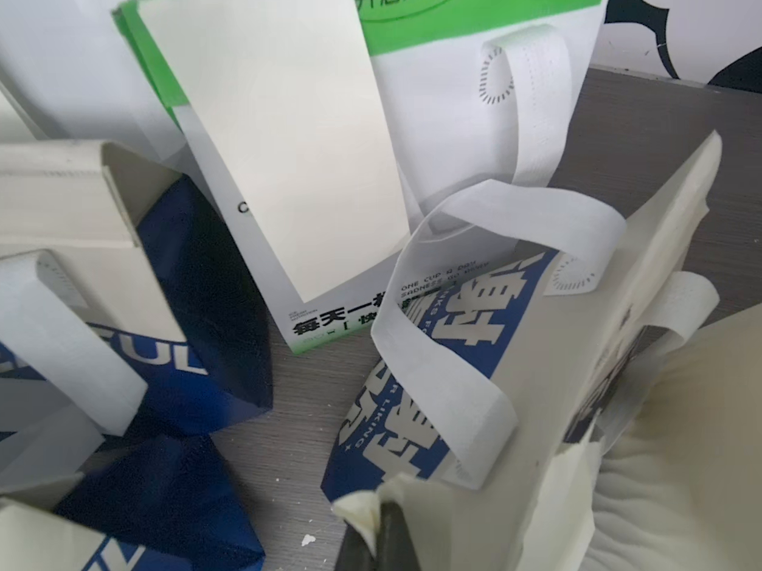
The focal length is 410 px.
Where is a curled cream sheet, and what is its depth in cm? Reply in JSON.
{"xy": [256, 35], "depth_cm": 13.6}
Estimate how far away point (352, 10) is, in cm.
13.9
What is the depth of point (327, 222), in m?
0.189
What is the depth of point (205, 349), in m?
0.206
